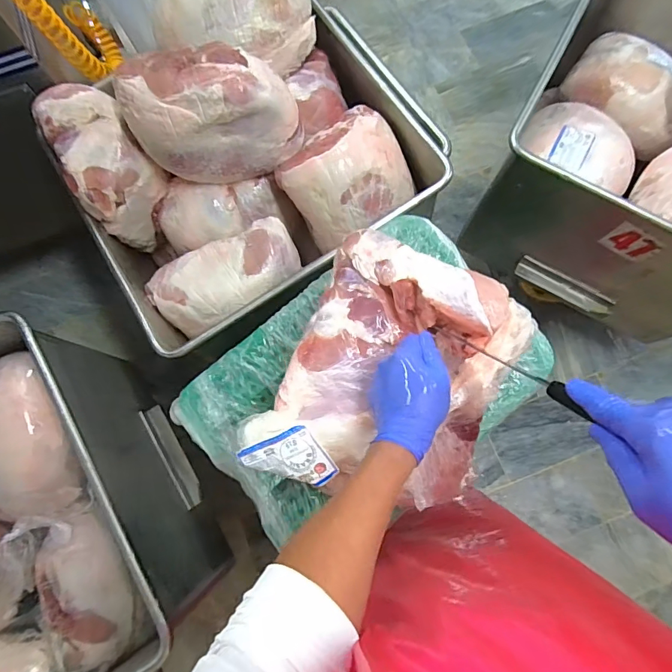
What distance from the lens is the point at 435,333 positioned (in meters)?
0.559

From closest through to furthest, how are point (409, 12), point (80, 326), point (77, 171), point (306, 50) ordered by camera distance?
1. point (77, 171)
2. point (306, 50)
3. point (80, 326)
4. point (409, 12)

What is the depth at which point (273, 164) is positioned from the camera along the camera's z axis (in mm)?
898

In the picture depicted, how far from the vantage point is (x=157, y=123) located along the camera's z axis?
0.784m

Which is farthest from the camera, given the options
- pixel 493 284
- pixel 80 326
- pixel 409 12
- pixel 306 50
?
pixel 409 12

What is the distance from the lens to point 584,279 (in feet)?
3.747

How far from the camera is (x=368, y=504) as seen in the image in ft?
1.282

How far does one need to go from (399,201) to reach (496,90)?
104.0cm

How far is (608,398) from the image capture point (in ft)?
1.093

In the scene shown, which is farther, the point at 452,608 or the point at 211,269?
the point at 211,269

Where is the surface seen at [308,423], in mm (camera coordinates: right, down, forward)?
(-32, 99, 512)

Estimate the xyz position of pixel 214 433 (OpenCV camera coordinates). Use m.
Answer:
(-0.187, 0.151, 0.699)

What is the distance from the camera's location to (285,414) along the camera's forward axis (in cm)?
53.9

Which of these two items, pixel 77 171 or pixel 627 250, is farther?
pixel 627 250

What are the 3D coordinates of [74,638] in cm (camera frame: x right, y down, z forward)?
(-47.1, 54.6, 81.5)

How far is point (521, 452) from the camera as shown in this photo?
52.75 inches

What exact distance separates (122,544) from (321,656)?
54.2 centimetres

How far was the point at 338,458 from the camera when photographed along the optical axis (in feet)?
1.732

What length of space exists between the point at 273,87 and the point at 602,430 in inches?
29.70

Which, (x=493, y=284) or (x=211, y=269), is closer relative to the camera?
(x=493, y=284)

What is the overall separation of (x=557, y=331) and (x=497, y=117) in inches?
31.21

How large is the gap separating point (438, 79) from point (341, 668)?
1.905m

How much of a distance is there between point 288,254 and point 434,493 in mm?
565
